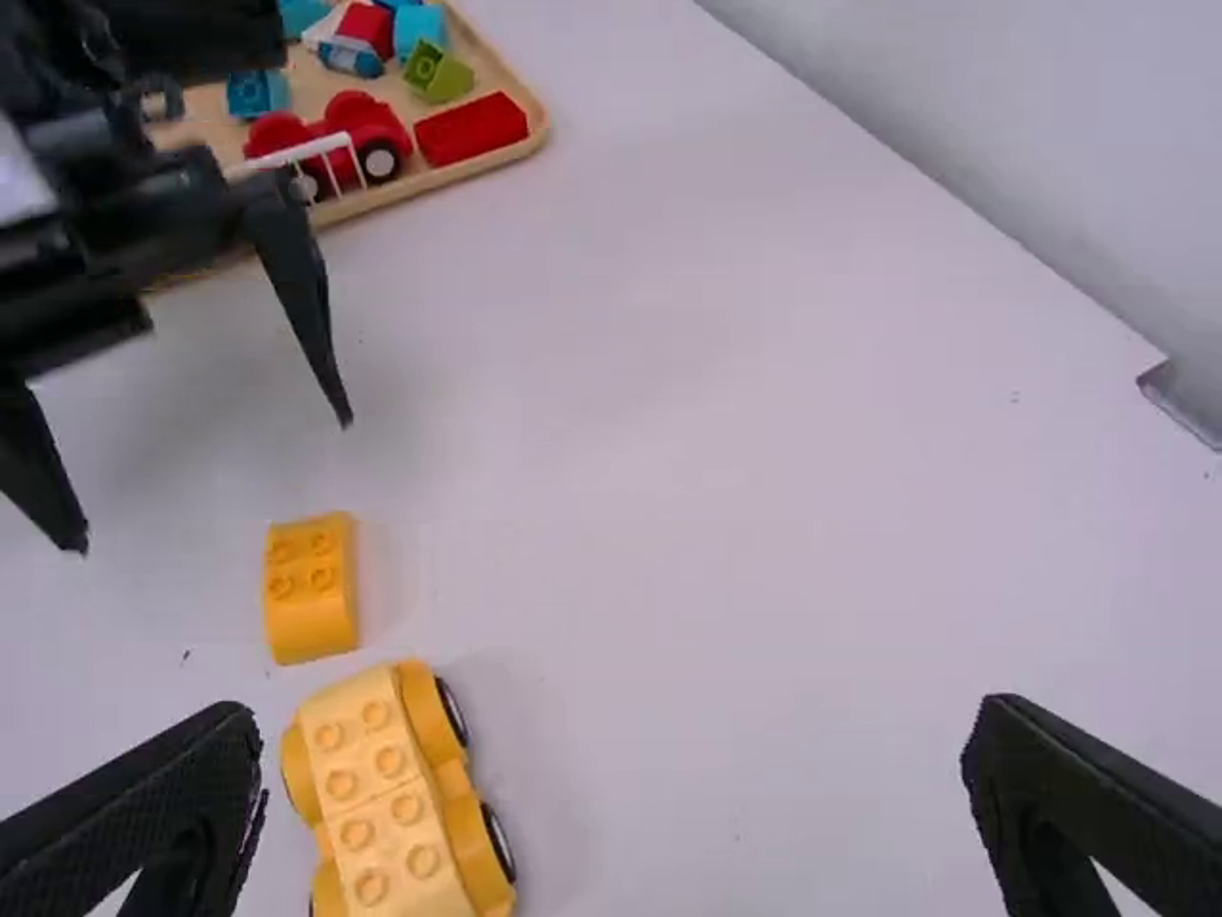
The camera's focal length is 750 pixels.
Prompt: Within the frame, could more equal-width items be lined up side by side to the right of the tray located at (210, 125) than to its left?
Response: yes

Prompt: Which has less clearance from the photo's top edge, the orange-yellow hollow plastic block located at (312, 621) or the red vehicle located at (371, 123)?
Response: the red vehicle

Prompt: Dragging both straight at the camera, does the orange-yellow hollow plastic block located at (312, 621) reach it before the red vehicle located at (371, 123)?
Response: yes

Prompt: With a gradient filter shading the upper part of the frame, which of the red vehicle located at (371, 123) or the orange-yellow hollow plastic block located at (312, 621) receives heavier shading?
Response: the red vehicle

